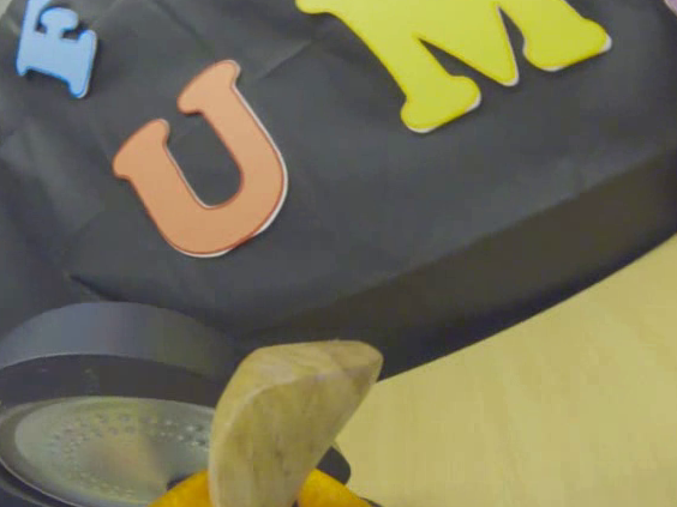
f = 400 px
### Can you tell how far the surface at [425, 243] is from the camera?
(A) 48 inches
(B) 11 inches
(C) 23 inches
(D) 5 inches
(C) 23 inches

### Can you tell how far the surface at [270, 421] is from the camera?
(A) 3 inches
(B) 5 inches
(A) 3 inches

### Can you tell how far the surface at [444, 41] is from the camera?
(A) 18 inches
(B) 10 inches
(A) 18 inches

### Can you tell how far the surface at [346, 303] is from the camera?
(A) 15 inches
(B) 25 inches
(B) 25 inches

